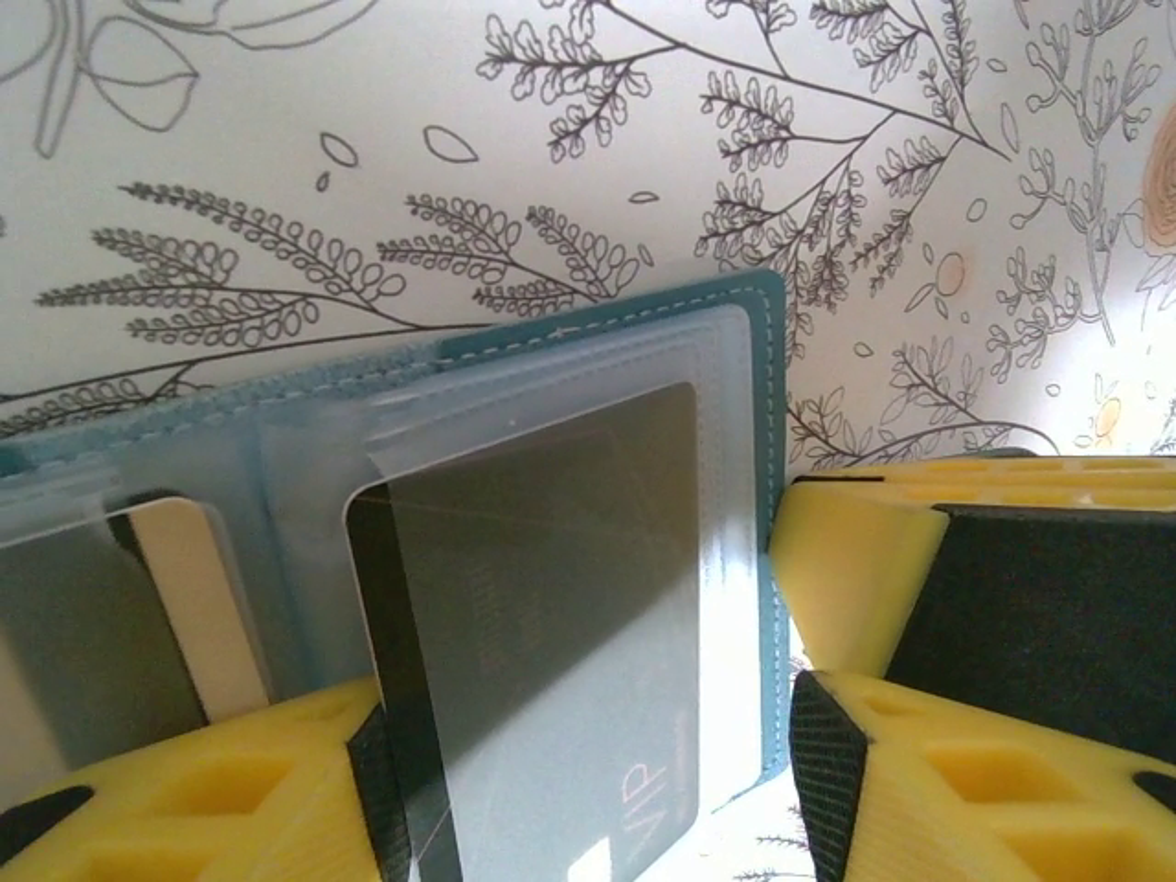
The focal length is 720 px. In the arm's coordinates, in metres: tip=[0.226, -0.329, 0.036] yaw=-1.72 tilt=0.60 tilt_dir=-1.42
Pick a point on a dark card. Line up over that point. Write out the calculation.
Dark card: at (531, 605)
Where the gripper would land: (581, 679)
Offset right in the picture ≈ -0.007 m
Offset up in the picture ≈ 0.014 m
Picture right, in the arm's axes = (cos(yaw), sin(yaw)) = (cos(-1.72), sin(-1.72)) = (-0.149, -0.989)
Picture up, in the arm's axes = (-sin(yaw), cos(yaw)) = (0.989, -0.149)
Move = offset right · picture right + offset up · picture up = -0.007 · (-0.149, -0.989) + 0.014 · (0.989, -0.149) = (0.015, 0.005) m
Target = tip + move = (0.226, -0.329) + (0.015, 0.005) = (0.241, -0.324) m
Length of the move = √(0.015² + 0.005²) = 0.016 m
Lined up before moving (within 0.02 m)? 0.016 < 0.02, so yes
